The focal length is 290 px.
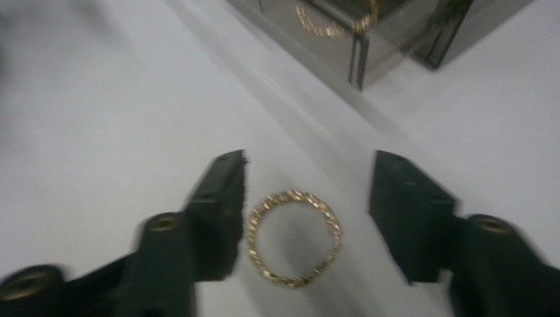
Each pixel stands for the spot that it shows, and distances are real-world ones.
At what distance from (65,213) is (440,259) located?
17.3cm

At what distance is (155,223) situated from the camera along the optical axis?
0.225ft

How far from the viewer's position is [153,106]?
0.598ft

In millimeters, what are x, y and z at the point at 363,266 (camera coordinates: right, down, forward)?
(38, 48, 128)

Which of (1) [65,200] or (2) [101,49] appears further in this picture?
(2) [101,49]

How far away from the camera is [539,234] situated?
0.128 metres

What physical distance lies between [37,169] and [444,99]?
0.241 metres

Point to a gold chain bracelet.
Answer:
(295,238)

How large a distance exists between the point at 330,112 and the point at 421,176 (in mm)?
96

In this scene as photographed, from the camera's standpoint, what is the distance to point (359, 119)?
165mm

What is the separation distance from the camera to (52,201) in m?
0.155

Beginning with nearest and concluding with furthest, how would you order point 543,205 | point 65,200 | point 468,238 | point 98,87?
1. point 468,238
2. point 543,205
3. point 65,200
4. point 98,87

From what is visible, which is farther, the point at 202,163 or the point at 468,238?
the point at 202,163

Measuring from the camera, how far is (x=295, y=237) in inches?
5.36

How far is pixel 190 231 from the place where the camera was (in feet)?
0.225

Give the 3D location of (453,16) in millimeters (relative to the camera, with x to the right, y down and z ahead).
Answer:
(89, -72, 145)

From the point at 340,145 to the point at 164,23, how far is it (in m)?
0.171

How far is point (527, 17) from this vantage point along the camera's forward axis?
19.5 cm
